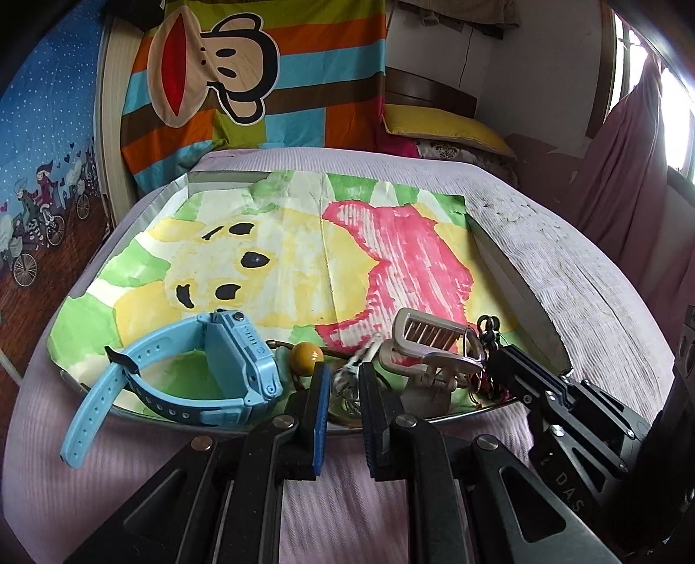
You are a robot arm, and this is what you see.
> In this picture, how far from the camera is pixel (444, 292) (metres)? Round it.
0.23
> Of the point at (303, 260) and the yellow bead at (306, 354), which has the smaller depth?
yellow bead
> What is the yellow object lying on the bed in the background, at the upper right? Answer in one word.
Pillow
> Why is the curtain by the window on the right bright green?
It isn't green; it's dusty pink.
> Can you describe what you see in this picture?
A black gripper reaches toward a shallow tray with a painted yellow, green and pink lining, holding a few small items including a wristwatch, set on a bed with a colourful striped cloth hanging behind it.
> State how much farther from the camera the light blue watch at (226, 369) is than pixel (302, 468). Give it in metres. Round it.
0.04
